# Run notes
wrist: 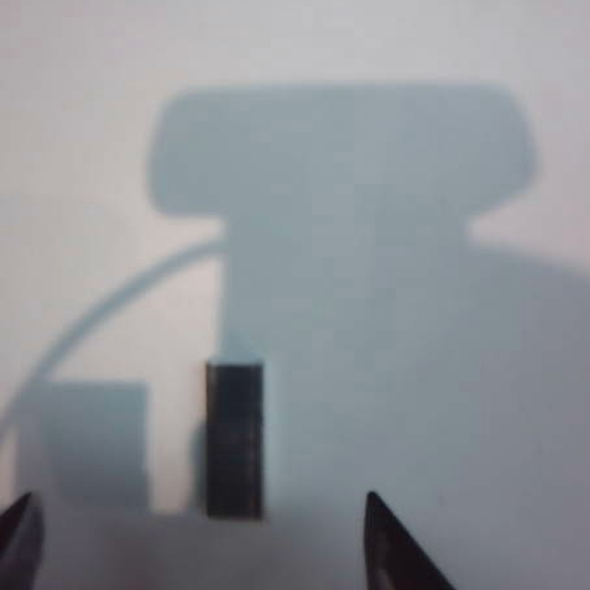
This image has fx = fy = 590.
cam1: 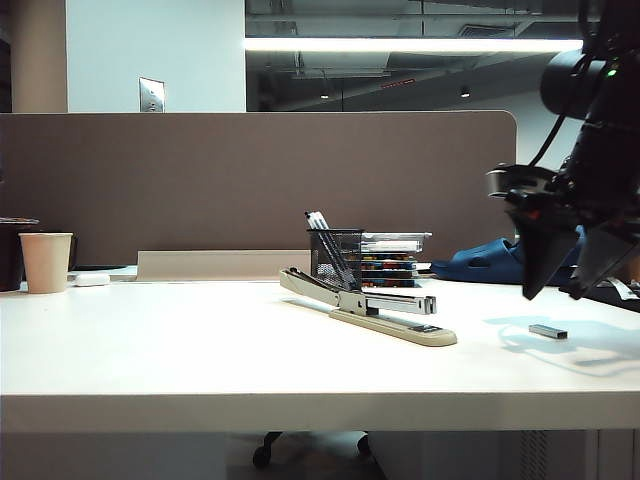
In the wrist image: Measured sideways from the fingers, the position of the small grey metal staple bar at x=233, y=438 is 0.3cm to the right.
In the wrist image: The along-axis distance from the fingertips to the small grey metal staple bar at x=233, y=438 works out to 3.1cm.
